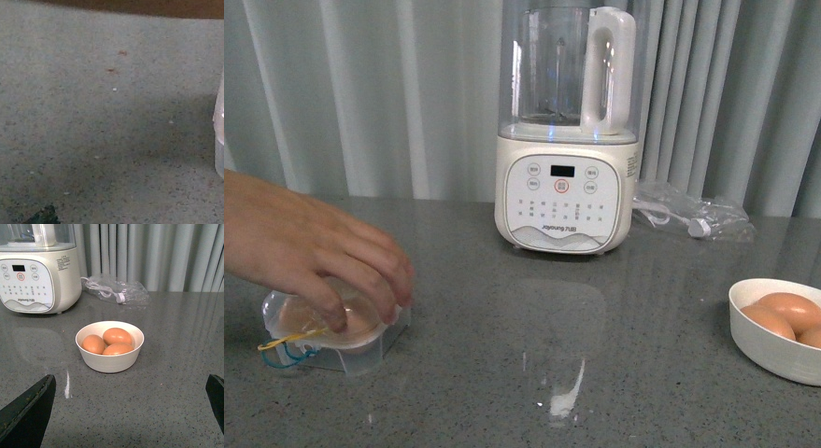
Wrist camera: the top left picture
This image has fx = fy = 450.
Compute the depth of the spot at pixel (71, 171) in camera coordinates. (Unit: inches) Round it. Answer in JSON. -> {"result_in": 13}
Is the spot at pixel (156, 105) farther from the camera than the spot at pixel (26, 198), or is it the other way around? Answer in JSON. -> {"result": "spot at pixel (156, 105)"}
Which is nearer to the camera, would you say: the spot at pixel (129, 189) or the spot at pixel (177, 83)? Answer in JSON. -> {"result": "spot at pixel (129, 189)"}
